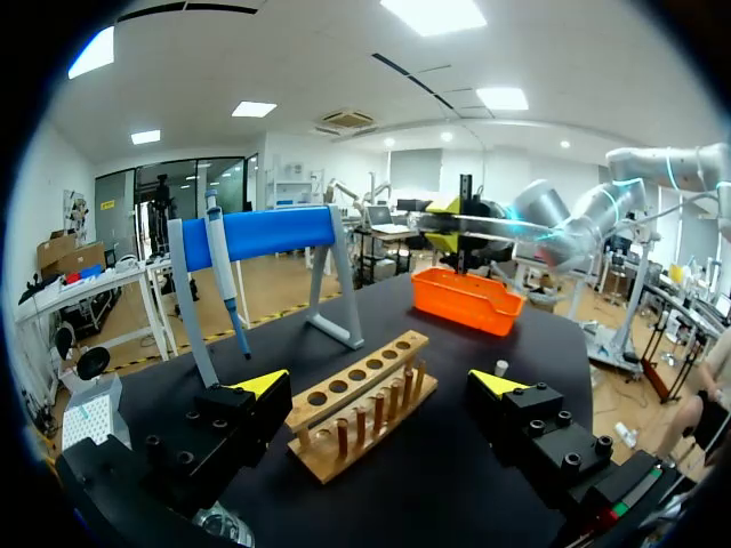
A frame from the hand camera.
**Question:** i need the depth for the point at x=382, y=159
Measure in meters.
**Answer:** 6.08 metres

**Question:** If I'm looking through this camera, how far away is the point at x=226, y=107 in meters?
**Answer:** 2.33 metres

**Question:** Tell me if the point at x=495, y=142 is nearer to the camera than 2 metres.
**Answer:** No

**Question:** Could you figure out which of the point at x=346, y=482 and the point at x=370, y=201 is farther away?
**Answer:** The point at x=370, y=201

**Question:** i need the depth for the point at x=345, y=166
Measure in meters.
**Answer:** 5.28 metres

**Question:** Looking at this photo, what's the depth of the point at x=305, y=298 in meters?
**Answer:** 2.59 metres

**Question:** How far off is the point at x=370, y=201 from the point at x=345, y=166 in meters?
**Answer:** 2.66 metres

